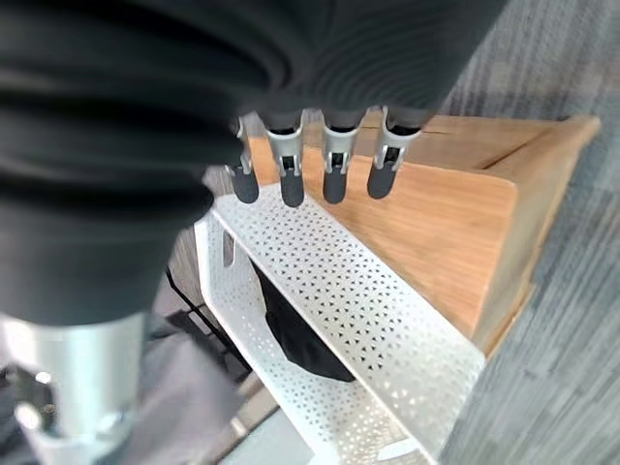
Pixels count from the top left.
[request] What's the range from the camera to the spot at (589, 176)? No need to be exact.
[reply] Roughly 44 centimetres.
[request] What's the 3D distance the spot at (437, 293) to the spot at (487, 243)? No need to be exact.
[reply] Around 8 centimetres.
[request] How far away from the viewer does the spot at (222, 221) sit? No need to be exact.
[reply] The spot at (222, 221) sits about 33 centimetres away.
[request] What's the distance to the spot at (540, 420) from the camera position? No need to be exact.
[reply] It's about 71 centimetres away.
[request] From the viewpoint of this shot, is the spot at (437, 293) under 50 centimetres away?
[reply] Yes
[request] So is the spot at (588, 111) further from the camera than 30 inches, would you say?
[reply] No
